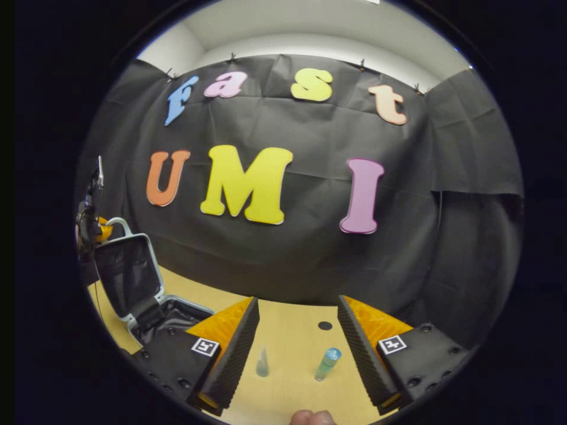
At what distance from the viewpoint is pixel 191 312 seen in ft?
1.671

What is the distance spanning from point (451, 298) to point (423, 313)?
7.63 inches

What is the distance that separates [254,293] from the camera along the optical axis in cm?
77.8

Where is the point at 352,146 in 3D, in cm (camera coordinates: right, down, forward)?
(27.0, -30.7, 69.9)

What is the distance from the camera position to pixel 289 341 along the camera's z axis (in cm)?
49.5

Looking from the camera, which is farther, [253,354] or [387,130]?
[387,130]

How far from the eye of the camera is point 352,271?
28.45 inches

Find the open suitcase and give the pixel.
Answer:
(128,277)

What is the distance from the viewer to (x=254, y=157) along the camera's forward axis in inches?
29.08

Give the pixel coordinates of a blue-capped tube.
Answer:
(326,363)

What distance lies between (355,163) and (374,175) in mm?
92

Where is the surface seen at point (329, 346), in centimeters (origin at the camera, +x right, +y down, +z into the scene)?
(14.3, 48.8, 47.1)

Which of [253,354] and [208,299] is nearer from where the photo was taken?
[253,354]

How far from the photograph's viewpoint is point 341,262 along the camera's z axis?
0.724 m

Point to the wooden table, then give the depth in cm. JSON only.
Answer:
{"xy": [292, 330], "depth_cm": 55.5}

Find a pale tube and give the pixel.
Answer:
(263, 362)

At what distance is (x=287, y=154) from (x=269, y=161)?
3.05 inches

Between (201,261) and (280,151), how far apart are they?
61.9 centimetres

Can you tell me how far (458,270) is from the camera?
546 millimetres

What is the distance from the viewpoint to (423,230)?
68.8cm

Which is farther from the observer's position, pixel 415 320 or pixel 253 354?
pixel 415 320
